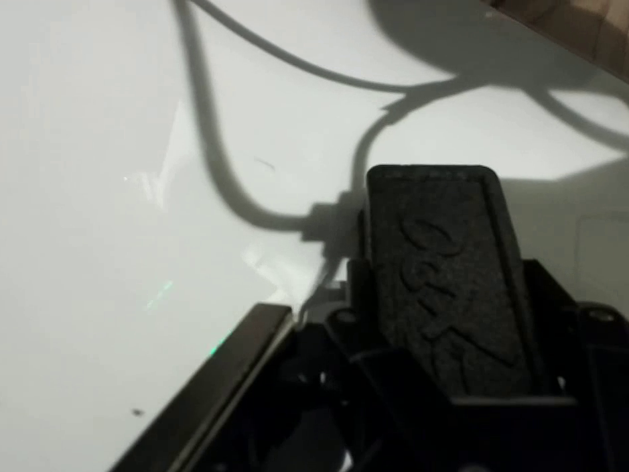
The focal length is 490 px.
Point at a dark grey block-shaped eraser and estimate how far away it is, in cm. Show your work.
Position in the image: (438, 221)
Endpoints: (377, 301), (521, 266)
Apparent span = √((521 - 377)² + (301 - 266)²) = 148 px
True span ≈ 4.6 cm
Distance from the camera = focal length × true span / apparent span = 490 × 4.6 / 148 = 15.2 cm
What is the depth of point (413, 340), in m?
0.133
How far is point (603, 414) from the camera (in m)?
0.085
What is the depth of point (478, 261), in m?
0.151
